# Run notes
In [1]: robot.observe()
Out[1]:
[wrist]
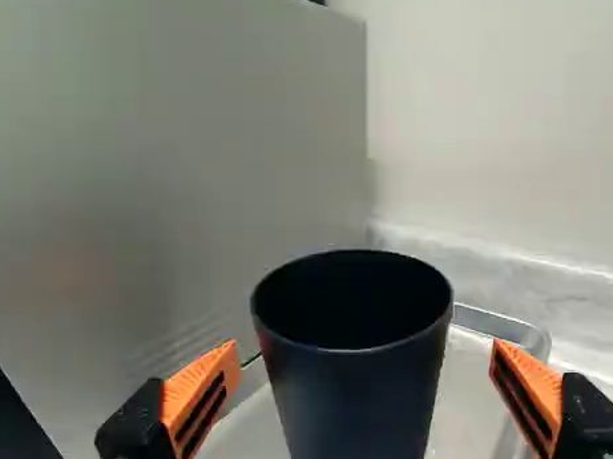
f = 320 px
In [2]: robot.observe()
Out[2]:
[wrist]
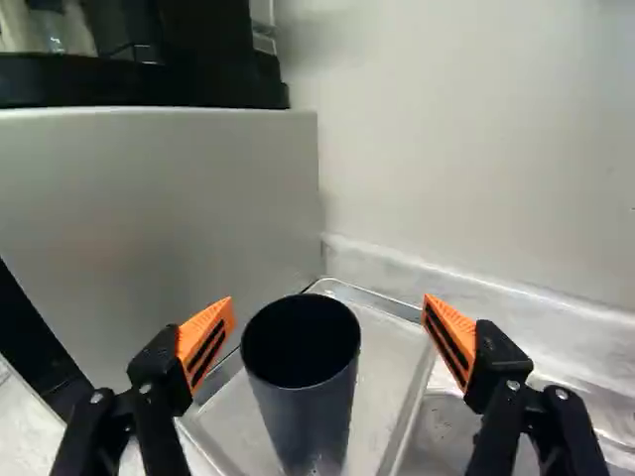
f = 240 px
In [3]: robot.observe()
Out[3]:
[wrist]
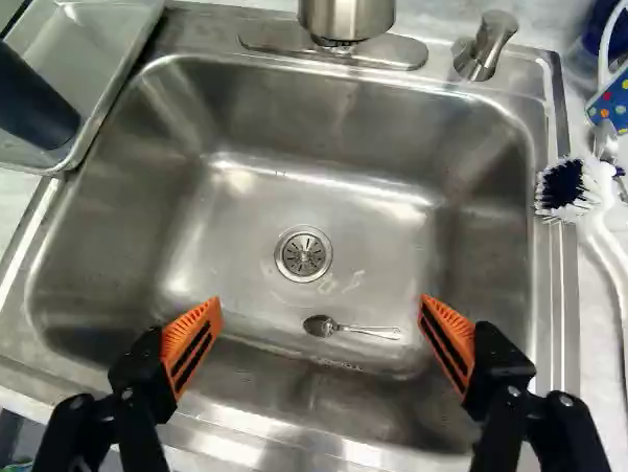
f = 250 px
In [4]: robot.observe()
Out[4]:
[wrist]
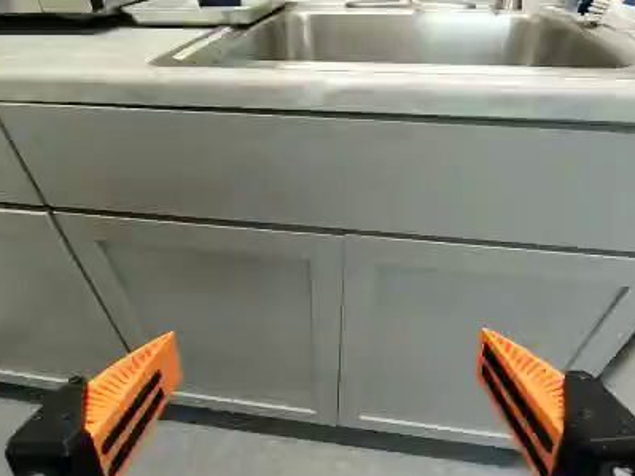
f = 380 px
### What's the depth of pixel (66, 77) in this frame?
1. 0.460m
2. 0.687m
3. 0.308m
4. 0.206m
1

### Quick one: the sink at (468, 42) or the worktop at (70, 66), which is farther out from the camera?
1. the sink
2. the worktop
1

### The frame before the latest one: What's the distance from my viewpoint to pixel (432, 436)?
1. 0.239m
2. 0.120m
1

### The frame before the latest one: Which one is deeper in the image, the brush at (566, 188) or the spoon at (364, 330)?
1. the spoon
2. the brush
1

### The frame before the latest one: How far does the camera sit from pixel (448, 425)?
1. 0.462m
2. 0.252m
2

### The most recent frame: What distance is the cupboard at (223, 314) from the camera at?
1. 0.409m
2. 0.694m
2

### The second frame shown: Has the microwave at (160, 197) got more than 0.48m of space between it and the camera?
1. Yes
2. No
2

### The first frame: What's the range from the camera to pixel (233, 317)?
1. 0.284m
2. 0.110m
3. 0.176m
1

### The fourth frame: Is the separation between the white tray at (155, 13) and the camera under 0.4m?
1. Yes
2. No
2

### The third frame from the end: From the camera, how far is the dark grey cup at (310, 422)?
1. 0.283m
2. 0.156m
2

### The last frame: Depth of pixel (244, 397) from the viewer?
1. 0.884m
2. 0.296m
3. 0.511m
1

